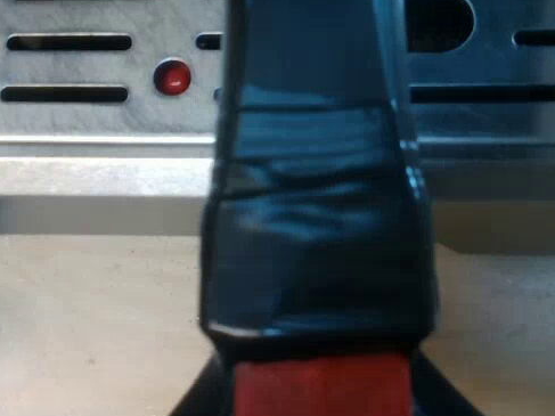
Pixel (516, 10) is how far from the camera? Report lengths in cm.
19.1cm
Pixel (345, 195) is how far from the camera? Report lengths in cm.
9.0cm
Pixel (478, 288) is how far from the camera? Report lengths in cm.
23.1cm
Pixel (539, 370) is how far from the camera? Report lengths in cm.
22.3cm
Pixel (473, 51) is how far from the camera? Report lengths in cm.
19.0cm
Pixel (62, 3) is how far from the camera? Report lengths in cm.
20.7cm
